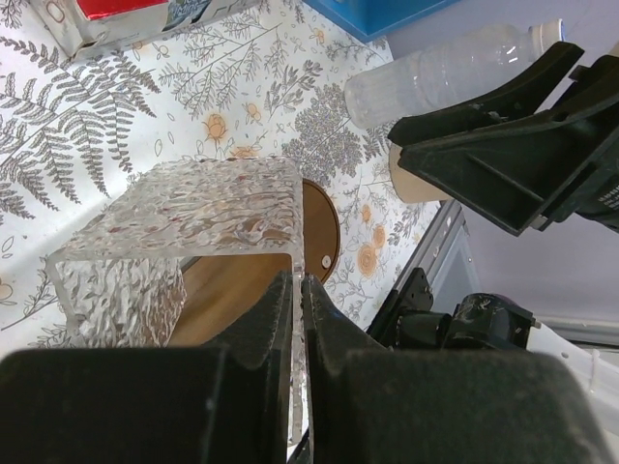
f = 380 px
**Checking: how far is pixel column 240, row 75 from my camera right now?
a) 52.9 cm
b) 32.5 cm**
b) 32.5 cm

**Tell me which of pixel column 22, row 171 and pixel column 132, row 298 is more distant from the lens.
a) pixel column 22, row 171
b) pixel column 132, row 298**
a) pixel column 22, row 171

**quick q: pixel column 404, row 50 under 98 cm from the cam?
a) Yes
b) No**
a) Yes

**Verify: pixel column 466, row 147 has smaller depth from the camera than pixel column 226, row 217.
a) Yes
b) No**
b) No

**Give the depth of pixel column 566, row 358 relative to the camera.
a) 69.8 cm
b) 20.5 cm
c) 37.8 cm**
c) 37.8 cm

